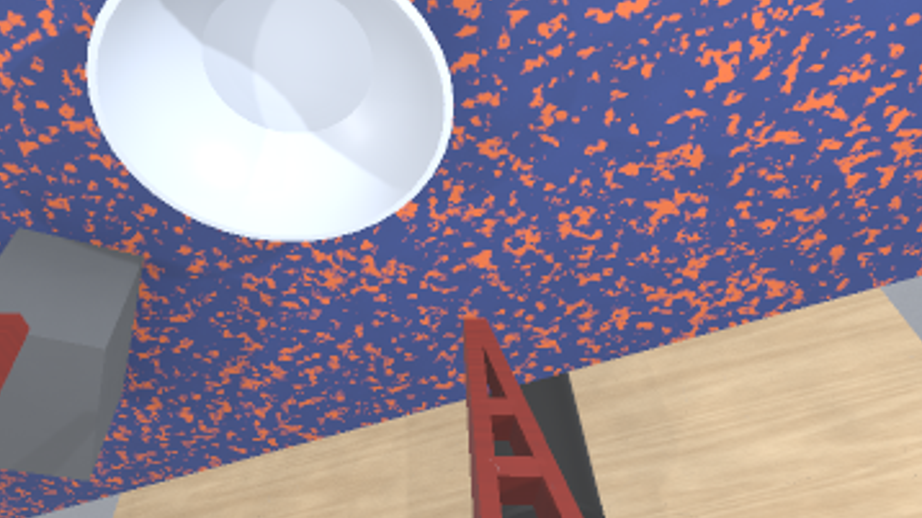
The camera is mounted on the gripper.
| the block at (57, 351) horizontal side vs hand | left |
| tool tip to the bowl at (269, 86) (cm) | 12.9 |
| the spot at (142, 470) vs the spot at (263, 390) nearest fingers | spot at (263, 390) |
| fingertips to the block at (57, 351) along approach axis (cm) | 6.9 |
